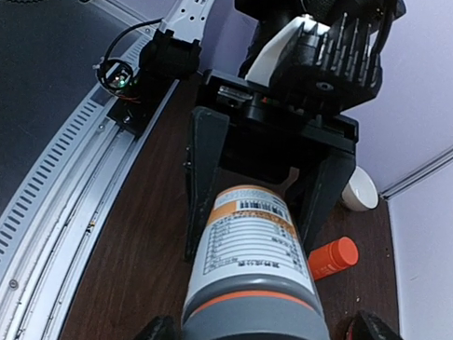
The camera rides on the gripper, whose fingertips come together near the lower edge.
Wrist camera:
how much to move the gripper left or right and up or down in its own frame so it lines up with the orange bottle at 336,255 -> right by 12.4 cm and down by 25.4 cm
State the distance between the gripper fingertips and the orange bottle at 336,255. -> 43.6 cm
